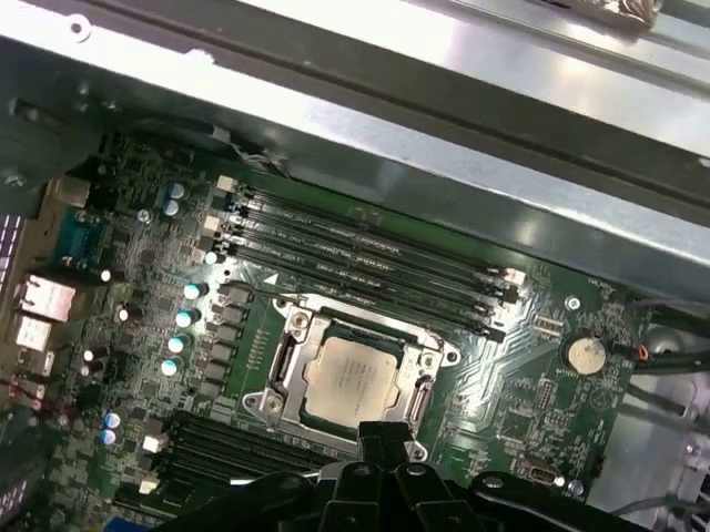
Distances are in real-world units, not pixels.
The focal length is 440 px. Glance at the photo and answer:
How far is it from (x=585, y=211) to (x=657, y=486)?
0.845ft

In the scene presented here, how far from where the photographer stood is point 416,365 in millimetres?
231

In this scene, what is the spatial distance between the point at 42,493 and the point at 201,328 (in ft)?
0.422

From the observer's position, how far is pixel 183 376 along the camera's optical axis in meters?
0.236

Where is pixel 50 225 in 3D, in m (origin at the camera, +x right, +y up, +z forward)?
(-0.148, 0.023, 0.212)

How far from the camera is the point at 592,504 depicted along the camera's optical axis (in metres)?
0.256

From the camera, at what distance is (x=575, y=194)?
82mm

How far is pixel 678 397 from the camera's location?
0.833 feet

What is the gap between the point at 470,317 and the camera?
0.763 feet

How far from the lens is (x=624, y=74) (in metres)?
0.254

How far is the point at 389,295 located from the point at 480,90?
16.0 centimetres

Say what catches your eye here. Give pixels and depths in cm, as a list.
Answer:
- cpu (352, 379): 22.8 cm
- motherboard socket (286, 365): 23.2 cm

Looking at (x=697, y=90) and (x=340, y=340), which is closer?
(x=340, y=340)

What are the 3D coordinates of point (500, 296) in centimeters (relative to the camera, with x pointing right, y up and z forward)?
(7.4, -1.2, 22.1)

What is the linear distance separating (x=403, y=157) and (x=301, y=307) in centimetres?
15.8

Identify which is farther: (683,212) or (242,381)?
(242,381)

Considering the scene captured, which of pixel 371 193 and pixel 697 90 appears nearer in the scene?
pixel 371 193

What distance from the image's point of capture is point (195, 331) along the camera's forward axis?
23.5 centimetres
